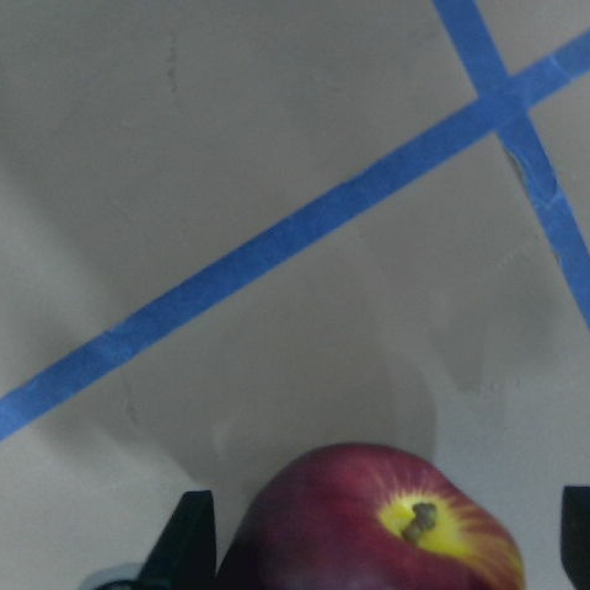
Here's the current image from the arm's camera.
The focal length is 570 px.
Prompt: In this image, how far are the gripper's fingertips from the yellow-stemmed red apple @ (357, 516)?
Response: 1.2 centimeters away.

